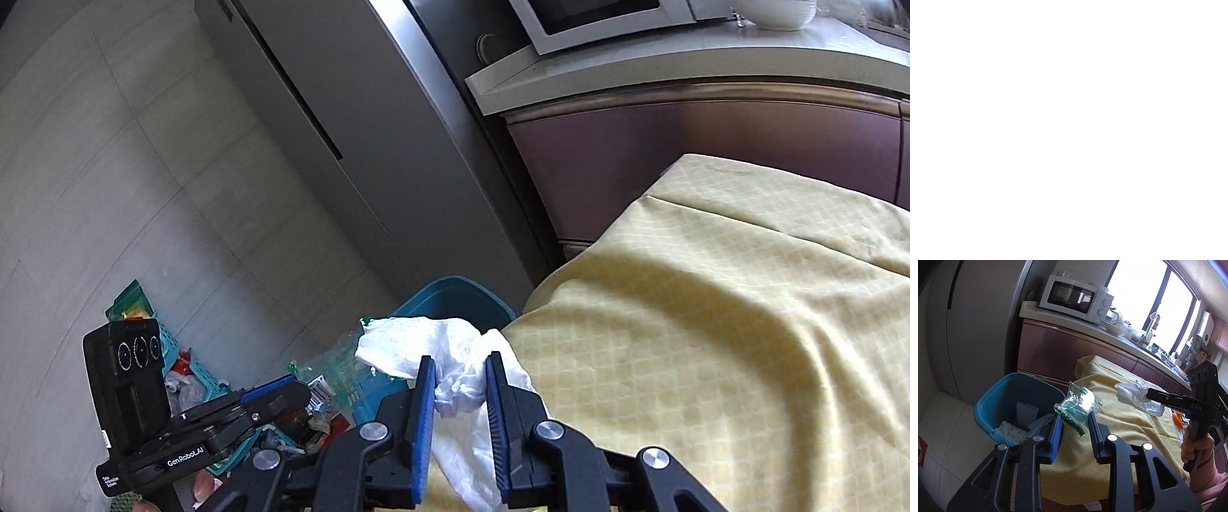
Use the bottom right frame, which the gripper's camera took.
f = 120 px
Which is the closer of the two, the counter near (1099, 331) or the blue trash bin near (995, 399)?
the blue trash bin
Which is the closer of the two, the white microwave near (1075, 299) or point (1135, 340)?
the white microwave near (1075, 299)
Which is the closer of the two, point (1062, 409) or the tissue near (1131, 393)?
point (1062, 409)
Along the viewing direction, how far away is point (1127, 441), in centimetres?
19.4 cm
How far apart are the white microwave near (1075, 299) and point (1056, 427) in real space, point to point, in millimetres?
791 mm
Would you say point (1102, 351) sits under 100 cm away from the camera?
yep
